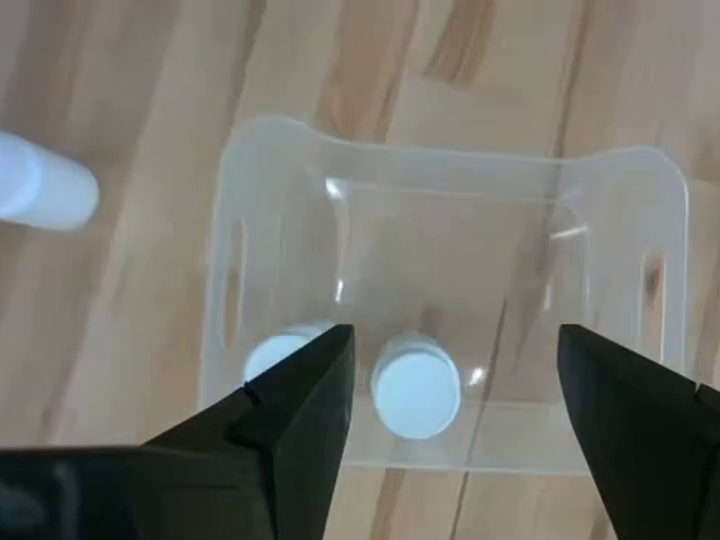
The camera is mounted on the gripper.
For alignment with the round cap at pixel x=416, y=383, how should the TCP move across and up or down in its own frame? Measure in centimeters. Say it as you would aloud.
one centimetre to the left, then six centimetres down

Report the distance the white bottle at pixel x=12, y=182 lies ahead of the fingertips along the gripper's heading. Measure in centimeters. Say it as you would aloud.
twelve centimetres

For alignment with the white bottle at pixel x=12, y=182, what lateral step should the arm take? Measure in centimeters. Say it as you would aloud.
nineteen centimetres to the left

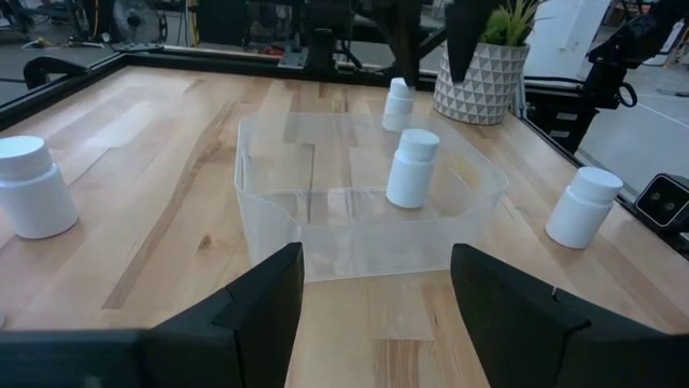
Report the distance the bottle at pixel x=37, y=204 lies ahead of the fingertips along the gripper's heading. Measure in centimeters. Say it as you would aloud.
fourteen centimetres

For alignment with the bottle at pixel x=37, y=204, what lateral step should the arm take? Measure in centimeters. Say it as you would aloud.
twenty-four centimetres to the left

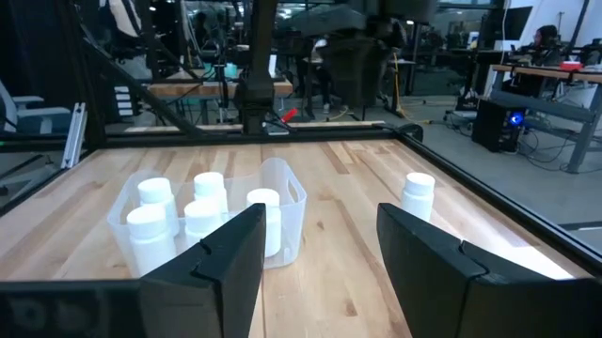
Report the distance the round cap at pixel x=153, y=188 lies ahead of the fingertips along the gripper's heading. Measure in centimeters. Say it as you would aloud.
seventeen centimetres

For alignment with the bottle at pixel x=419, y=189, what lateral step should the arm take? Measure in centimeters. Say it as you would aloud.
fourteen centimetres to the right

